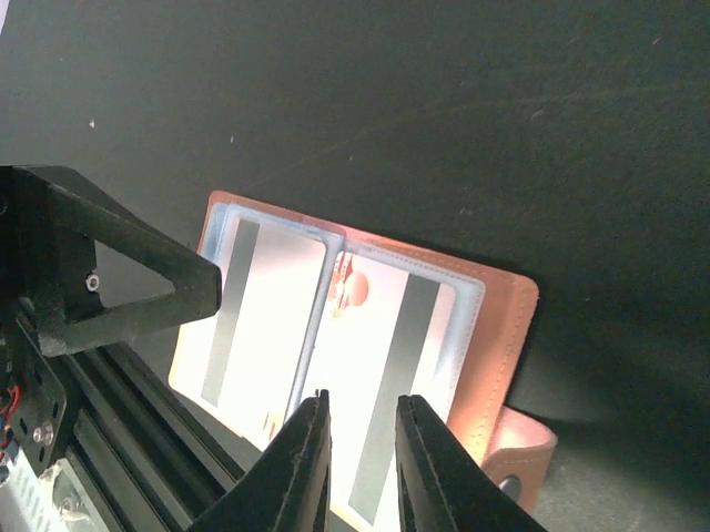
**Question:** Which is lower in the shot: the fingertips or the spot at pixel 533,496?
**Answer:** the spot at pixel 533,496

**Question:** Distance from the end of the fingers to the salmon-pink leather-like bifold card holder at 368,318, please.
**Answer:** roughly 6.3 centimeters

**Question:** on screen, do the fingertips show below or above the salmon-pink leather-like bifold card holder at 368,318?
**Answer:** below

